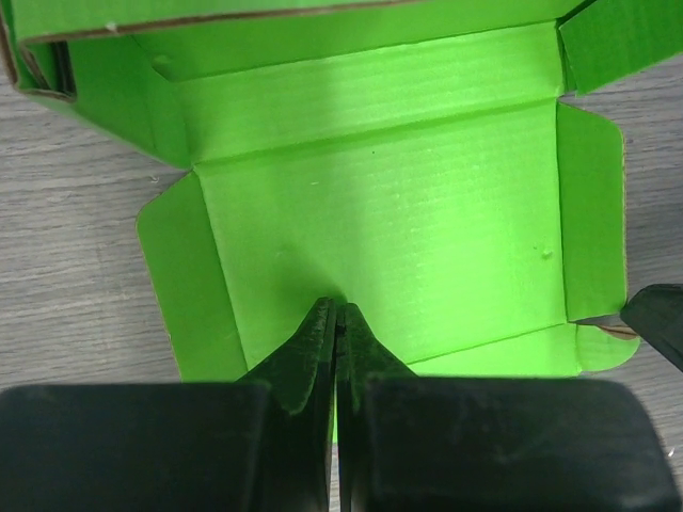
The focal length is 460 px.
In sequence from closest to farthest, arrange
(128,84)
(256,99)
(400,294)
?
(128,84) → (256,99) → (400,294)

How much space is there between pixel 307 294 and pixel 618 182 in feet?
0.337

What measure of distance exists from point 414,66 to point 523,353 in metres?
0.107

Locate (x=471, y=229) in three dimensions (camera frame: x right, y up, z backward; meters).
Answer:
(0.043, 0.009, -0.152)

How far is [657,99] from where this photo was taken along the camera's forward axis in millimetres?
156

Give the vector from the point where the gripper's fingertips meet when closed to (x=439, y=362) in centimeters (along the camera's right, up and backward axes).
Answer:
(3.7, -1.9, -1.3)

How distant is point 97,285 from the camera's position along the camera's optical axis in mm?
138

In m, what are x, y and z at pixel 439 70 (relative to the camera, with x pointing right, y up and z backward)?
(0.029, 0.055, -0.138)

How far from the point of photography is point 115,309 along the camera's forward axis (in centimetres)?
14.0

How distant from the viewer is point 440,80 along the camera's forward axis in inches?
5.45

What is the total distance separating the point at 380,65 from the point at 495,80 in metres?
0.037

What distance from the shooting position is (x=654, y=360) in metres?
0.183

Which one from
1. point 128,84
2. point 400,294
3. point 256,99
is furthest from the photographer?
point 400,294

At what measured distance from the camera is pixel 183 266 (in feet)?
0.437

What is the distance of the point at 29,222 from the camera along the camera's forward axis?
0.130 meters

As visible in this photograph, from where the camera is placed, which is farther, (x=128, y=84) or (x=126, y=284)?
(x=126, y=284)

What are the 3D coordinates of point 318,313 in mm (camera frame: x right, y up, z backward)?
(-6, -16, -131)

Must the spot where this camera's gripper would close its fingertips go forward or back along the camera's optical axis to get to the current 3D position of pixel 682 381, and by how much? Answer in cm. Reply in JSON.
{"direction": "forward", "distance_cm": 3.9}

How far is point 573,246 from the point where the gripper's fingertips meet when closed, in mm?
85

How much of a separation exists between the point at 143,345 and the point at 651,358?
19.0 centimetres

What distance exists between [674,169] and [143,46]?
0.575ft

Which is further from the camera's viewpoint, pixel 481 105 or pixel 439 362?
pixel 439 362

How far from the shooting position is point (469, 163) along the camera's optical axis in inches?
5.78

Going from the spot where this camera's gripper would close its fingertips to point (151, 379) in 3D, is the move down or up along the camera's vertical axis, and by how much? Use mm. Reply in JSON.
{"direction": "down", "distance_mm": 21}

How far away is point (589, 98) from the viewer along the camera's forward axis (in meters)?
0.151

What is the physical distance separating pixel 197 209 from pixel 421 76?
0.077m

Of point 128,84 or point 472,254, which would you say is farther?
point 472,254
